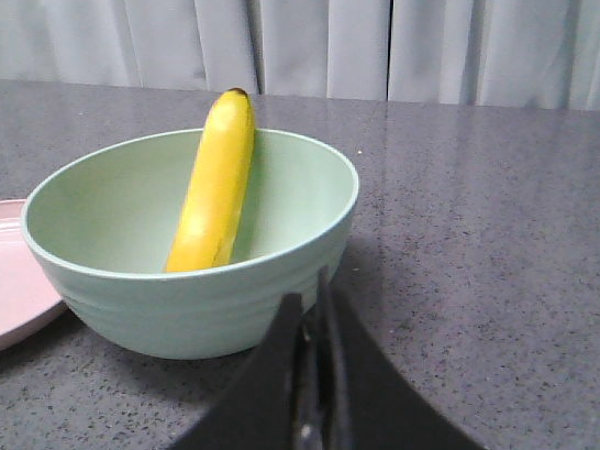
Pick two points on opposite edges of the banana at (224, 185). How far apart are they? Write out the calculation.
Real size: about 4.0 cm
Endpoints: (192, 177), (247, 192)
Size in pixels = sqrt((247 - 192)^2 + (192 - 177)^2) = 57 px
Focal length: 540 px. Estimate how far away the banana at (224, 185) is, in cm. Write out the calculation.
Distance from the camera = focal length * real size / size in pixels = 540 * 4.0 / 57 = 37.9 cm
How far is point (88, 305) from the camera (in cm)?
27.1
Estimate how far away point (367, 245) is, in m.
0.448
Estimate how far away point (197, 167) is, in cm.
38.1
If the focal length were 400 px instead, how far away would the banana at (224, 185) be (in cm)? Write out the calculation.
Distance from the camera = focal length * real size / size in pixels = 400 * 4.0 / 57 = 28.1 cm
